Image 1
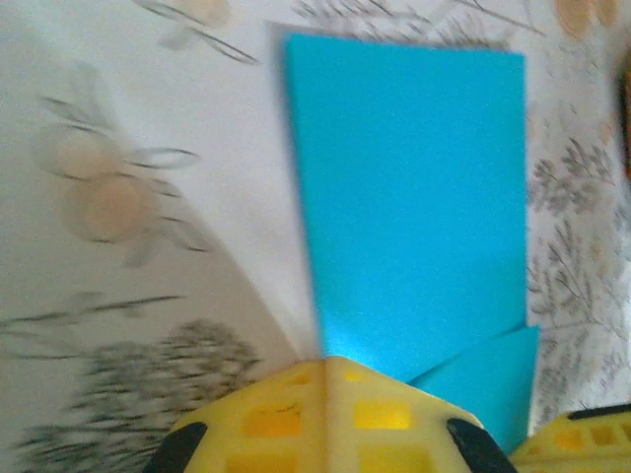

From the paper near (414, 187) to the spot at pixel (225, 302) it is 6 centimetres.
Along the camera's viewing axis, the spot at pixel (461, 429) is 6 centimetres out.
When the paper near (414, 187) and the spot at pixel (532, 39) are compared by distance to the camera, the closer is the paper near (414, 187).
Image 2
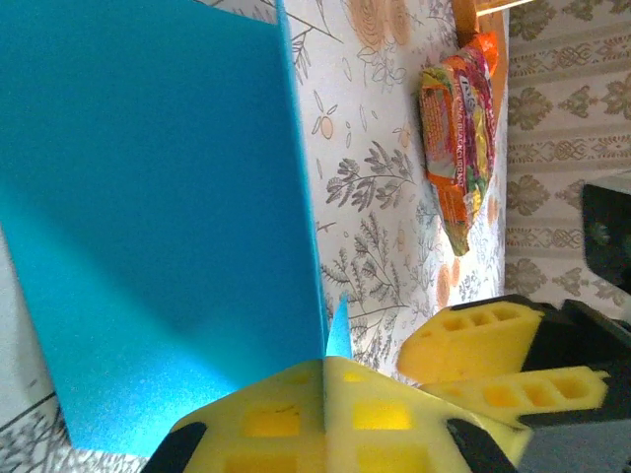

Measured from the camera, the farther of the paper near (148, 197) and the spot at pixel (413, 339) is the spot at pixel (413, 339).
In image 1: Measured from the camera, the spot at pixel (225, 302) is 8 centimetres away.
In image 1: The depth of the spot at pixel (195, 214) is 7 centimetres.
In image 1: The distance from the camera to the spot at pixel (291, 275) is 9 centimetres.
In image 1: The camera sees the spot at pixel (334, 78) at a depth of 9 centimetres.
